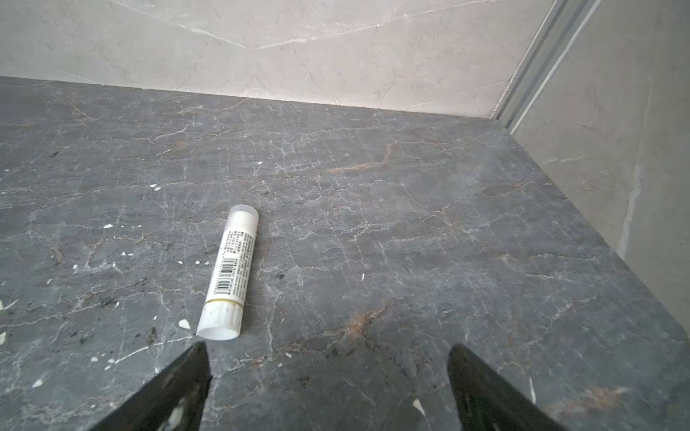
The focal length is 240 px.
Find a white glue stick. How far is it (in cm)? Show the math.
Pixel: (228, 272)
Edge pixels: (216, 340), (251, 206)
Apparent size = √((251 − 216)² + (340 − 206)²) = 138 px
True size ≈ 10.0 cm
Distance = focal length × true size ÷ apparent size = 240 × 10.0 ÷ 138 = 17.4 cm
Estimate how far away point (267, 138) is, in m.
0.32
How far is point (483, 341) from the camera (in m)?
0.18
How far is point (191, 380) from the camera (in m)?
0.08
